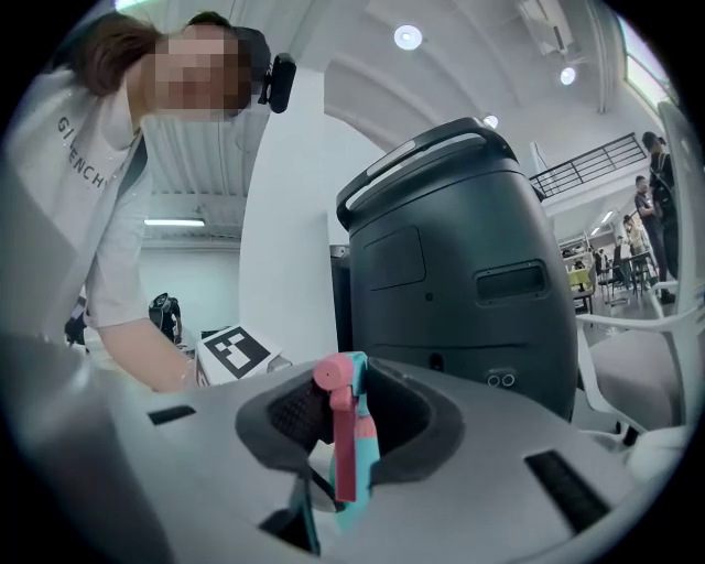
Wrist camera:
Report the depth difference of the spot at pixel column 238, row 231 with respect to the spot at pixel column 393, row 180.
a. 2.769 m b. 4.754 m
a.
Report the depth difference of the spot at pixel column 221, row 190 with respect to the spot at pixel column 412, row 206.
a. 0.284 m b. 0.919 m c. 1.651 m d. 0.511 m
c.
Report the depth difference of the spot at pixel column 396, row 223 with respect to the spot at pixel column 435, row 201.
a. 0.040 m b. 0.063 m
b.
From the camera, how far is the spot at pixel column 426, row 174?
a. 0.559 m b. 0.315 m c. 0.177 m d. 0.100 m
b.
